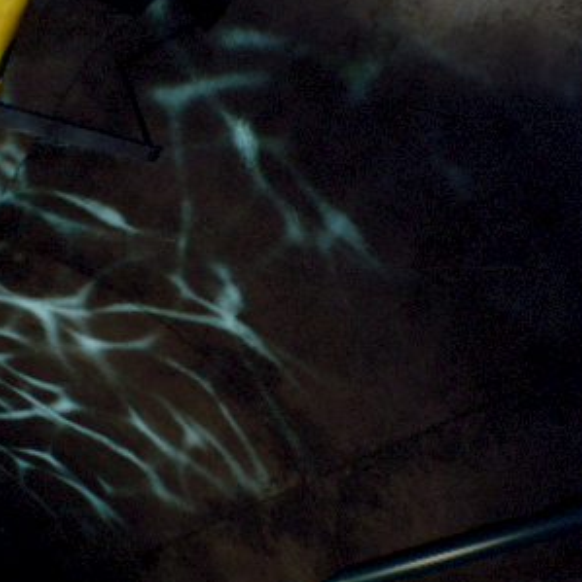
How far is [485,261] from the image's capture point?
120 inches

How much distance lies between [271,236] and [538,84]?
1292 millimetres

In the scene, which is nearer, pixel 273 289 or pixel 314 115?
pixel 314 115

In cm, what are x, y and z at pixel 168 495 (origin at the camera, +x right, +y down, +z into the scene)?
(-92, 154, 445)

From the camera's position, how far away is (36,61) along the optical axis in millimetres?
2208

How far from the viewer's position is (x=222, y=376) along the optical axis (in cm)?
377

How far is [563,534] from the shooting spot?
2.87 metres

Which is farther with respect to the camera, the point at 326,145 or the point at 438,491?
the point at 438,491

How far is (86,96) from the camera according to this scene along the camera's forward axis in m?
2.55

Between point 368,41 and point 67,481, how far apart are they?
13.3ft

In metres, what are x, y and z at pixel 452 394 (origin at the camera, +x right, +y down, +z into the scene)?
(0.80, 0.54, 3.17)

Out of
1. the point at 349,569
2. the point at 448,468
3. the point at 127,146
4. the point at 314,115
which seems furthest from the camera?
the point at 349,569

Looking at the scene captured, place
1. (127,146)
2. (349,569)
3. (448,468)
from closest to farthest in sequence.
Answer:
1. (127,146)
2. (448,468)
3. (349,569)

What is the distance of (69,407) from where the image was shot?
14.2 feet

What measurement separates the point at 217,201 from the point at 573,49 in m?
1.58

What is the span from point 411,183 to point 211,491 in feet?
8.28

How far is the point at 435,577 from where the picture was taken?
3.29 metres

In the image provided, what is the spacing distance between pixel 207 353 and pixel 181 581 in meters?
2.07

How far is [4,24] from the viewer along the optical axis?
1.69m

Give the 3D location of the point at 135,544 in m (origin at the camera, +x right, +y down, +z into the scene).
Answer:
(-1.28, 2.09, 4.82)

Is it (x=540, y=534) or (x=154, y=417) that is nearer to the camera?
(x=540, y=534)

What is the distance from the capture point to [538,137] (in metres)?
2.83

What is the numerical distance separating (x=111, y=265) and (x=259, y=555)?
219 cm
